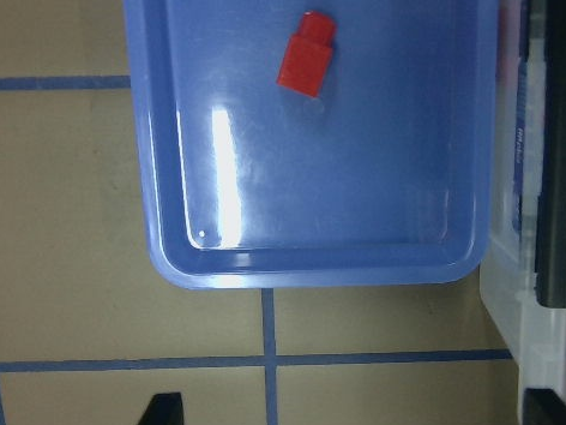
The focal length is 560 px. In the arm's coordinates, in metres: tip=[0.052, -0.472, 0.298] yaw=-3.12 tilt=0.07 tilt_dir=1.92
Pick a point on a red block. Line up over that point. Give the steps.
Red block: at (309, 52)
Going straight down, the gripper lands at: (316, 210)
Gap right in the picture ≈ -0.002 m
Gap up in the picture ≈ 0.121 m
Picture right, in the arm's axes = (cos(yaw), sin(yaw)) = (cos(-3.12), sin(-3.12)) = (-1.000, -0.022)
Picture up, in the arm's axes = (-sin(yaw), cos(yaw)) = (0.022, -1.000)
Move = gap right × picture right + gap up × picture up = -0.002 × (-1.000, -0.022) + 0.121 × (0.022, -1.000) = (0.005, -0.121) m
New position = tip + move = (0.052, -0.472) + (0.005, -0.121) = (0.057, -0.593) m
Distance to move = √(0.005² + (-0.121)²) = 0.121 m
Lined up before the move (within 0.02 m)? 0.121 ≥ 0.02, so no
